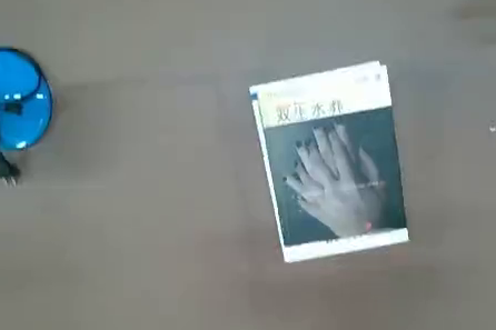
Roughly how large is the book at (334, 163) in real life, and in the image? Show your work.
Actual size ≈ 23.7 cm
Edge pixels: (316, 74), (352, 251)
Size in the image = √((352 - 316)² + (251 - 74)²) = 181 px
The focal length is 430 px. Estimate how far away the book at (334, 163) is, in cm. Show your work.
Distance = focal length × actual size / size in the image = 430 × 23.7 / 181 = 56.3 cm
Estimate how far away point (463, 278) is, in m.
0.632
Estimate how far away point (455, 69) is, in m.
0.583
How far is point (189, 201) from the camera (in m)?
0.630
